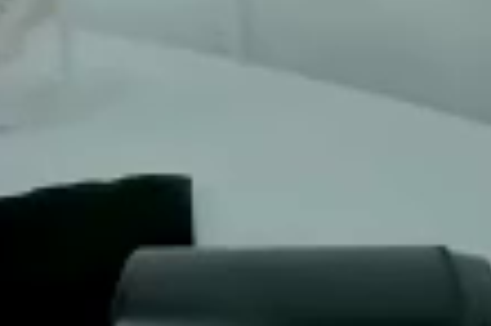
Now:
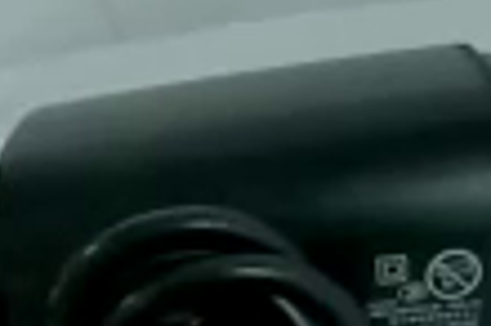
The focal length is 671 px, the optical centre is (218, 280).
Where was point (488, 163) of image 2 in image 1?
moved
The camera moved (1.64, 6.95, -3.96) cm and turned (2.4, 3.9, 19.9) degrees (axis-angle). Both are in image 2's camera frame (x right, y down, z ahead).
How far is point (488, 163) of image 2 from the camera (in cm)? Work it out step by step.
Same point in image 1: it moved, so can't triangulate
Estimated depth ≈ 11.6 cm
